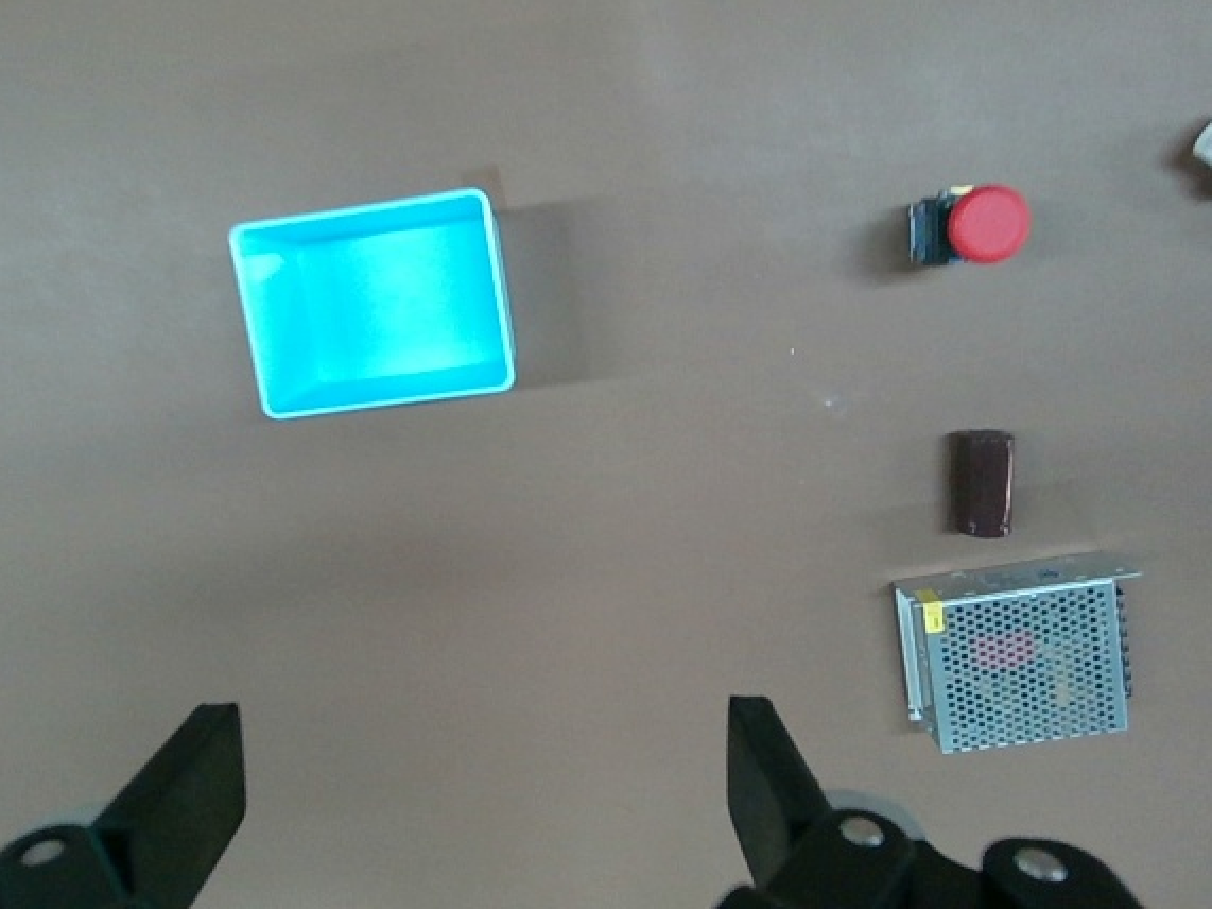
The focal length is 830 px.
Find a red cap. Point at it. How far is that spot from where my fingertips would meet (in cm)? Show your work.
Where the fingertips would meet: at (489, 719), depth ≈ 16.4 cm
Red cap: at (990, 219), depth ≈ 41.4 cm
Ahead = object depth − fingertip depth = 41.4 − 16.4 = 25.0 cm
Right of the fingertips ≈ 23.8 cm
Down from the fingertips ≈ -15.8 cm
Total distance = √(ahead² + right² + down²) = √(25.0² + 23.8² + (-15.8)²) = 38.0 cm
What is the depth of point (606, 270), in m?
0.507
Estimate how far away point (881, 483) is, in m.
0.516
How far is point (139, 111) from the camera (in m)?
0.513
